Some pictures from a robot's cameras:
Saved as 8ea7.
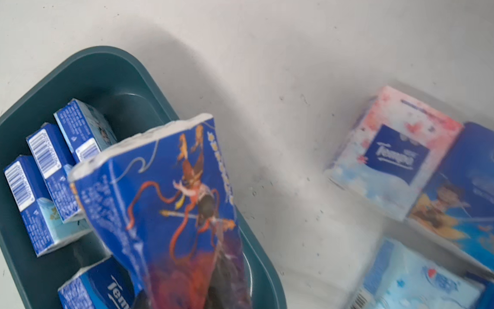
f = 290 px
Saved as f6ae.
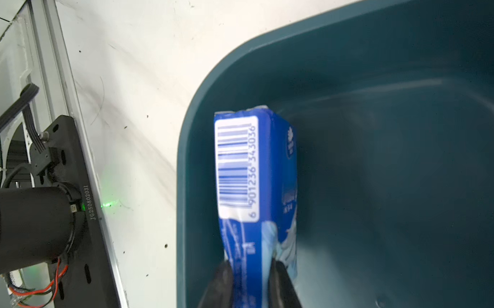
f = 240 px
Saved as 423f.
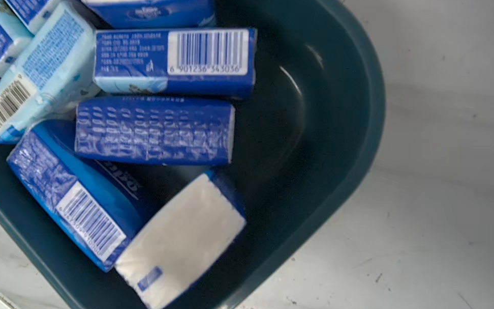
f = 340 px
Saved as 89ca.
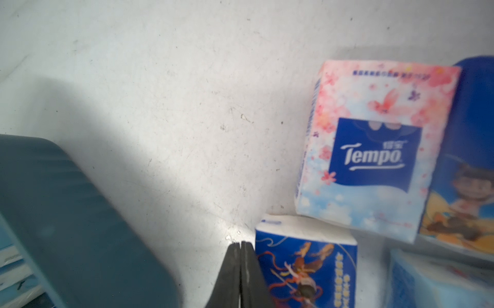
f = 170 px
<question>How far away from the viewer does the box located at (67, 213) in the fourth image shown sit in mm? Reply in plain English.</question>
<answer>From where the picture was taken, the box located at (67, 213) in the fourth image shown is about 116 mm away.</answer>
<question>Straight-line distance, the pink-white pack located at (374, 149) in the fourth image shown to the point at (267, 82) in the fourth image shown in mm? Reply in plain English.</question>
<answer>Going straight from the pink-white pack located at (374, 149) in the fourth image shown to the point at (267, 82) in the fourth image shown covers 71 mm.</answer>
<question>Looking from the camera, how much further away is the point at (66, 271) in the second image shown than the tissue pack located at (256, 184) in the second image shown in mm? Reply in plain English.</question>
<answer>How much farther the point at (66, 271) in the second image shown is than the tissue pack located at (256, 184) in the second image shown from the camera: 143 mm.</answer>
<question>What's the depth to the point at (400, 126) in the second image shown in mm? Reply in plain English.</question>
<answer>Measured from the camera, the point at (400, 126) in the second image shown is 131 mm away.</answer>
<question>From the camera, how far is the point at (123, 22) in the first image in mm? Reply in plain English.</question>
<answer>The distance from the camera to the point at (123, 22) in the first image comes out to 266 mm.</answer>
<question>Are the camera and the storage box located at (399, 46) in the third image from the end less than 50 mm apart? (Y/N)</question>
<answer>N</answer>
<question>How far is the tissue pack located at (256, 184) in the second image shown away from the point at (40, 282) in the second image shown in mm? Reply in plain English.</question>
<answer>The direct distance between the tissue pack located at (256, 184) in the second image shown and the point at (40, 282) in the second image shown works out to 287 mm.</answer>
